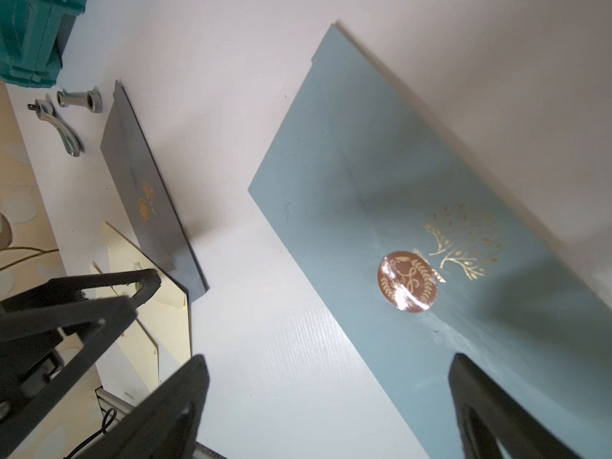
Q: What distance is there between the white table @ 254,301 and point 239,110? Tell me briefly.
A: Somewhere around 0.131 metres.
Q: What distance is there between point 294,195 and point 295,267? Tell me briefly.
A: Somewhere around 0.045 metres.
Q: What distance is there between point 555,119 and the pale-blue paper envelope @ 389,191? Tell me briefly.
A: Somewhere around 0.064 metres.
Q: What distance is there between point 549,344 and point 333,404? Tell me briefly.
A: Somewhere around 0.131 metres.
